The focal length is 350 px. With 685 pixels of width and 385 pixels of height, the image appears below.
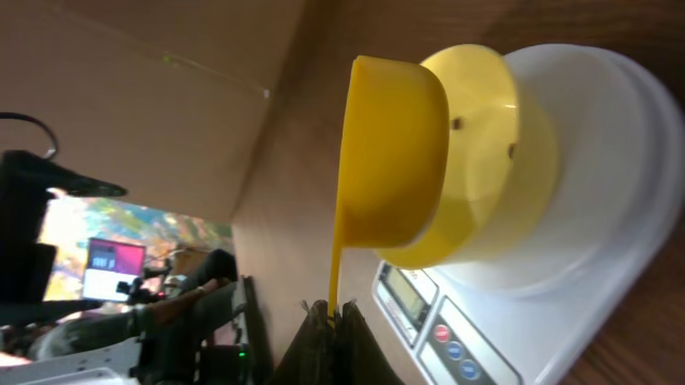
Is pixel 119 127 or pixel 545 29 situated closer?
pixel 545 29

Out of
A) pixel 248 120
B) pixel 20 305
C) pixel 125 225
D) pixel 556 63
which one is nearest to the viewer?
pixel 556 63

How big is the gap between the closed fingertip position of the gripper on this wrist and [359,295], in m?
0.27

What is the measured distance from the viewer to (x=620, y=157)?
0.14 meters

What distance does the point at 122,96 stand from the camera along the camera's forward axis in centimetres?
81.5

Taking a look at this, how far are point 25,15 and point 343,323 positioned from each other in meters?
0.98

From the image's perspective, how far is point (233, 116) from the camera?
916 mm

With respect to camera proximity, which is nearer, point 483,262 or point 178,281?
point 483,262

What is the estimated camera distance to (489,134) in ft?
0.66

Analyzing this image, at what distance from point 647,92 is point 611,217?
57 mm

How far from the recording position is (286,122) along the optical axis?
29.10 inches

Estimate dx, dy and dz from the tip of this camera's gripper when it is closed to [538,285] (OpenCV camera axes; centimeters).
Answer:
(9.5, 0.9, 6.9)

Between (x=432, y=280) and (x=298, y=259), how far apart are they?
303 mm

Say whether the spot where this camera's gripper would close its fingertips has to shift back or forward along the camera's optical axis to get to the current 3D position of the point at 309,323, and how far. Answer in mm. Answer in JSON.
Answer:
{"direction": "back", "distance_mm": 18}

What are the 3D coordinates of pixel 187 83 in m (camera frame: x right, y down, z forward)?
(-0.373, -0.266, 0.850)

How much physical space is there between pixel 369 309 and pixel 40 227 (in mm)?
295

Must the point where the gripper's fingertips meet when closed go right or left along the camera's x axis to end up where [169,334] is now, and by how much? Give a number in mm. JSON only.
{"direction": "left", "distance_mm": 236}

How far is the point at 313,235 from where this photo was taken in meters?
0.49

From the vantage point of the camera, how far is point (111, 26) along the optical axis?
757 millimetres

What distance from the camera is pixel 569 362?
0.16 metres

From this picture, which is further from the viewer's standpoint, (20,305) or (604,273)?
(20,305)

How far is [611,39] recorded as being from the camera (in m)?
0.20

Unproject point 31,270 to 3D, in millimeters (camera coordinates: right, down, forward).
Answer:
(-247, 63, 276)

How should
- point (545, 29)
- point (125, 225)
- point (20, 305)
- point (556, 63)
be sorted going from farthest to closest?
point (125, 225), point (20, 305), point (545, 29), point (556, 63)

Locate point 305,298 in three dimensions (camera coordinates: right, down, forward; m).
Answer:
(-0.045, 0.143, 0.462)

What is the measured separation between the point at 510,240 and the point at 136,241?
2.68 m

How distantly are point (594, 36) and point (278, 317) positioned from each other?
49.3cm
